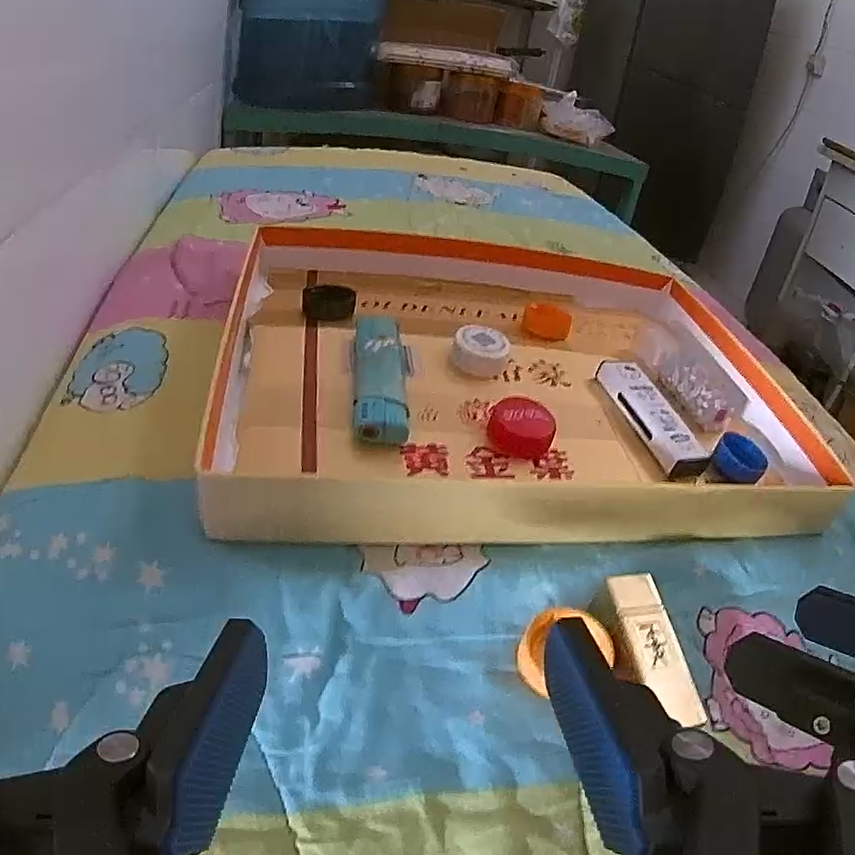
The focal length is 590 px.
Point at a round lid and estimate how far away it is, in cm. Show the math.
Position in the image: (519, 427)
Edges: (488, 416), (553, 438)
Size in the image = sqrt((553 - 488)^2 + (438 - 416)^2) = 69 px
Actual size ≈ 3.0 cm
Distance = focal length * actual size / size in the image = 590 * 3.0 / 69 = 25.7 cm
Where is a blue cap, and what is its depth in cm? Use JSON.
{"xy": [738, 458], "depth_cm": 27.9}
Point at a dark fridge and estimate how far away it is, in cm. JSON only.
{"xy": [680, 8], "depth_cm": 137.8}
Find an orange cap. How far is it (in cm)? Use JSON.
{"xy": [546, 319], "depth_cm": 33.1}
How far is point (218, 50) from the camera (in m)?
0.667
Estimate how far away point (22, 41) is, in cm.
16.2
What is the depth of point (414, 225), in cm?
46.8
